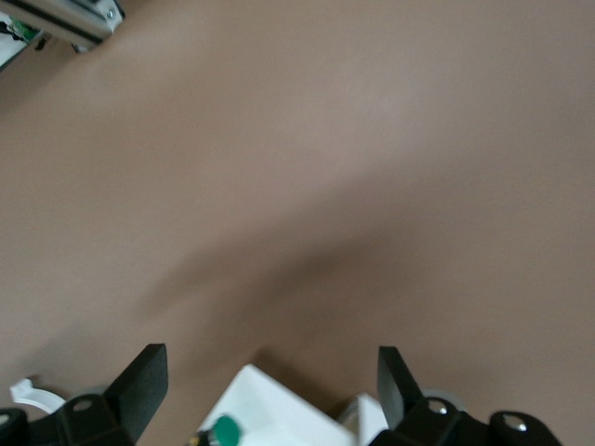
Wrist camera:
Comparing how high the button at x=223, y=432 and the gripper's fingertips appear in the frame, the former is lower.
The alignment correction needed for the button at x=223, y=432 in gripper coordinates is 2.9 inches left and 8.1 inches down.
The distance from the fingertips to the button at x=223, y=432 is 12.2 inches.
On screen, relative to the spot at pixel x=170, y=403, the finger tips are higher.
